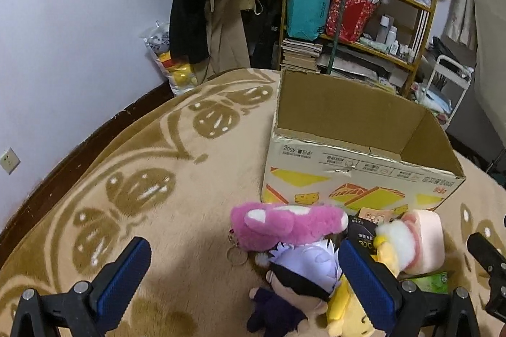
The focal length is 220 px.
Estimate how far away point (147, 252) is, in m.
0.098
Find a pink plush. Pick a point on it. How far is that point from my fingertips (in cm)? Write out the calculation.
Where the fingertips would meet: pixel (244, 232), depth: about 13.1 cm
Pink plush: pixel (259, 225), depth: about 19.5 cm
Ahead = object depth - fingertip depth = 19.5 - 13.1 = 6.4 cm
Right of the fingertips: about 1.3 cm
Down from the fingertips: about 1.0 cm
Straight-line distance = sqrt(ahead^2 + right^2 + down^2) = sqrt(6.4^2 + 1.3^2 + 1.0^2) = 6.6 cm
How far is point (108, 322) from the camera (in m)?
0.055
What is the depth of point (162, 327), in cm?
17.3
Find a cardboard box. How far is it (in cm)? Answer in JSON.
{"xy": [329, 158], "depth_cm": 18.5}
